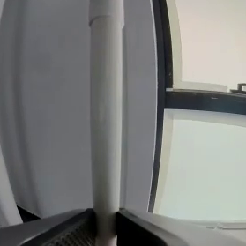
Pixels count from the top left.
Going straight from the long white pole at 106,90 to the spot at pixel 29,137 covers 72 cm.
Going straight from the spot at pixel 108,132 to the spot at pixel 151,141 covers 37 cm.
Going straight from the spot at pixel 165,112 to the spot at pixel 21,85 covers 78 cm.
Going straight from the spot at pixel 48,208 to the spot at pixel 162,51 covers 112 cm.
